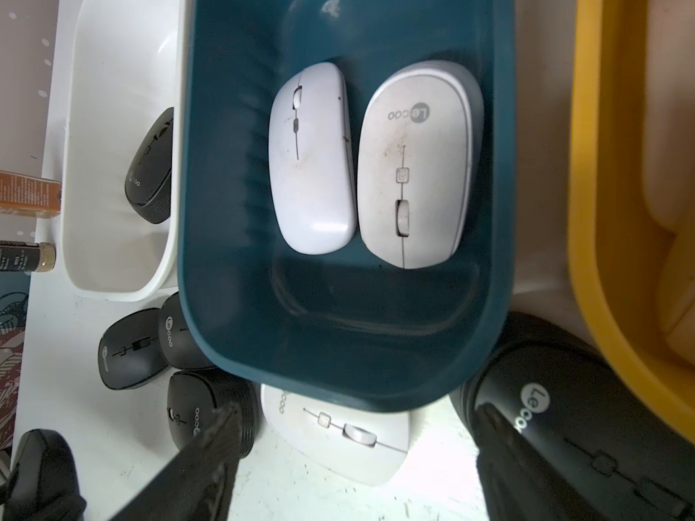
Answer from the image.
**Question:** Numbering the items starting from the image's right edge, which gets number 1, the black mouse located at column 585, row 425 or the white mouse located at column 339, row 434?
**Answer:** the black mouse

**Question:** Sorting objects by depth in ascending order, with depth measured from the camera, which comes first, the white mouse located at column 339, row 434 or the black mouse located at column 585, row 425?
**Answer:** the black mouse

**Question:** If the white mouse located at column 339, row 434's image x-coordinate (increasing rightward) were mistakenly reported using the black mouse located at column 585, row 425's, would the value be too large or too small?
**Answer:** too large

